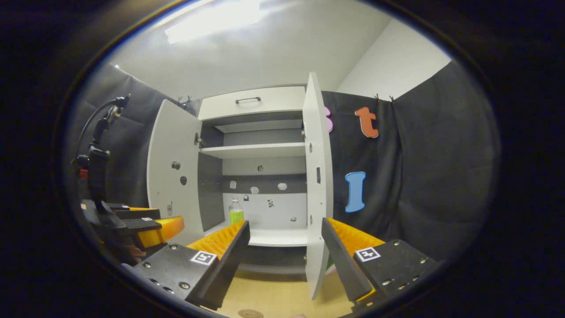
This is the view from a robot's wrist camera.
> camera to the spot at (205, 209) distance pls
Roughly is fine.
Depth: 56 centimetres.
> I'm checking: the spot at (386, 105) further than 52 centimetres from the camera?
Yes.
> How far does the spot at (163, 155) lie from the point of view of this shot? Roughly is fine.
About 32 centimetres from the camera.
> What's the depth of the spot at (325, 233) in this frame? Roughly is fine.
That's 13 centimetres.
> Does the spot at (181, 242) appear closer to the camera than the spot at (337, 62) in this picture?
Yes.
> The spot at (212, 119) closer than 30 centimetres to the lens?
No.
